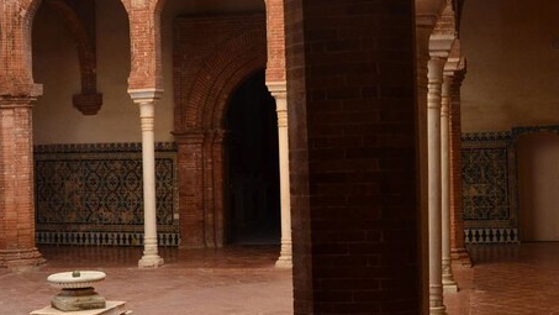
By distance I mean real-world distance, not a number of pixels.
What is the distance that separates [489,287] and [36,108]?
11135 millimetres

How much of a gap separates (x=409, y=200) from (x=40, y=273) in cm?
1207

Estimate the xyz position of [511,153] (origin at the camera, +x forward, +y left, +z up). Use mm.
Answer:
(17992, -4203, 68)

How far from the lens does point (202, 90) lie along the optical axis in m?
18.9

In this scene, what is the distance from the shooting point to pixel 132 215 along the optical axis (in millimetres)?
19491

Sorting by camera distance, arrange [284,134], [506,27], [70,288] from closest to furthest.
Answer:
[70,288] < [284,134] < [506,27]

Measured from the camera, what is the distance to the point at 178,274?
1499cm

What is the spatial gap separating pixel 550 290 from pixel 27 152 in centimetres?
883

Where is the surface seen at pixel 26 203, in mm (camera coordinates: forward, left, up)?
(16324, 4225, -762)

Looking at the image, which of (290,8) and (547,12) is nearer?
(290,8)

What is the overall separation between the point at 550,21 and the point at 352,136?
14429mm

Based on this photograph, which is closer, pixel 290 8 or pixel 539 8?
pixel 290 8

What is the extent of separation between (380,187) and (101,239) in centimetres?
1598

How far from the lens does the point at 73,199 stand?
786 inches

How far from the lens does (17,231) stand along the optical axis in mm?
16260

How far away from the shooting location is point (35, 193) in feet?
66.6

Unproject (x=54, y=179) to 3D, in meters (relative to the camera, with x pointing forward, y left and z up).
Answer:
(20.12, 4.62, -0.46)

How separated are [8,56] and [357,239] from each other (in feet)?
43.0

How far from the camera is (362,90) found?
14.1ft

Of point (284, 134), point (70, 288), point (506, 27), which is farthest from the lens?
point (506, 27)

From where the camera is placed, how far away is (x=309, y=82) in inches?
171

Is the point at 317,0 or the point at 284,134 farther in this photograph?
the point at 284,134

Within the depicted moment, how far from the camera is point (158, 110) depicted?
19324 millimetres
